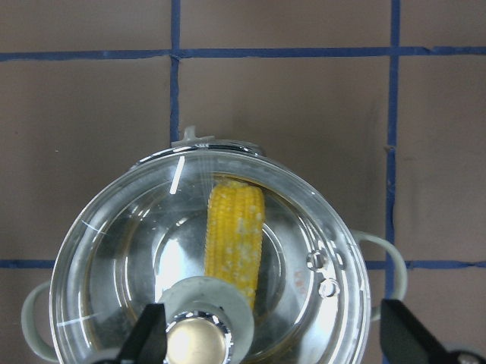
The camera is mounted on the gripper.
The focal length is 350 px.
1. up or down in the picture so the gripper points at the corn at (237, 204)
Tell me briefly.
Should be up.
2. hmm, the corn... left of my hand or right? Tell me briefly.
left
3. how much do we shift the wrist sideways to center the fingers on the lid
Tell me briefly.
Something like 11.8 centimetres left.
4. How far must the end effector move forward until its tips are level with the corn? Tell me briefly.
Around 14.6 centimetres forward.
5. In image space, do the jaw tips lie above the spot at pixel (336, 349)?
Yes.
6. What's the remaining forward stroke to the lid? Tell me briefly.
Roughly 18.2 centimetres.
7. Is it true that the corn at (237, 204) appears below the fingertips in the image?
No.
